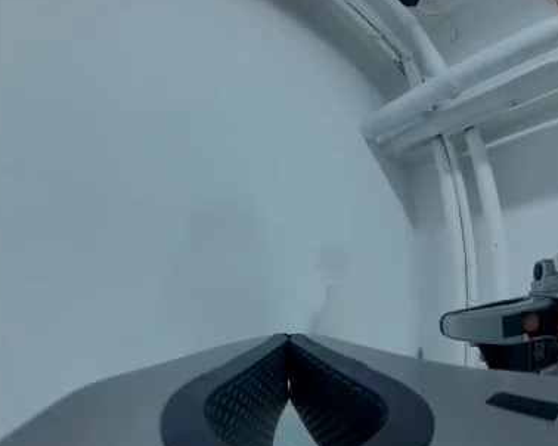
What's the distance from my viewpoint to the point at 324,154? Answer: 93.5 cm
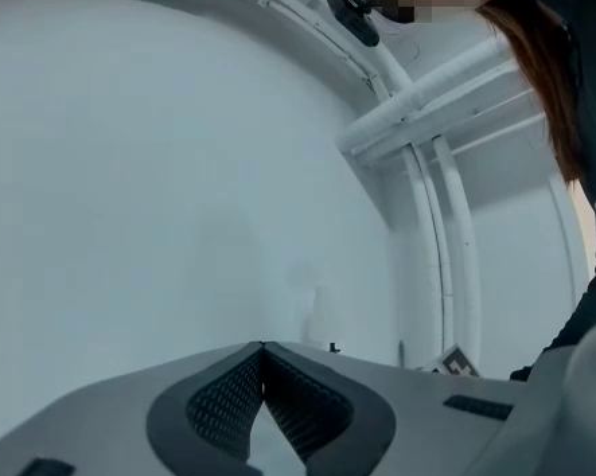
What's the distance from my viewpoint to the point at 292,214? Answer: 83.2 cm
